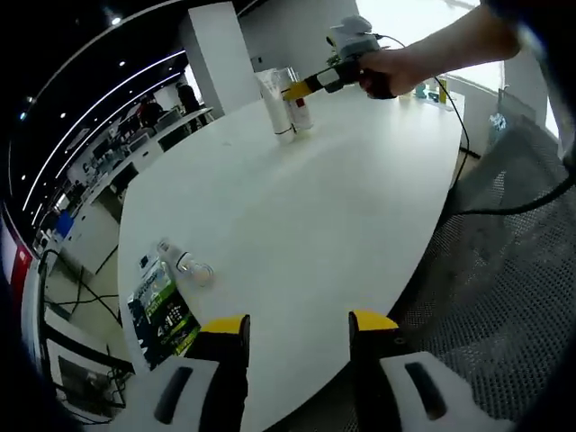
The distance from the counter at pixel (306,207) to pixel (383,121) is 15.1 inches.
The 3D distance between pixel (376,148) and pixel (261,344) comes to 14.7 inches.
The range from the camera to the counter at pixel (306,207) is 10.3 inches.
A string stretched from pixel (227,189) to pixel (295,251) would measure 8.2 inches.
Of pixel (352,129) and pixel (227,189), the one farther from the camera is pixel (352,129).
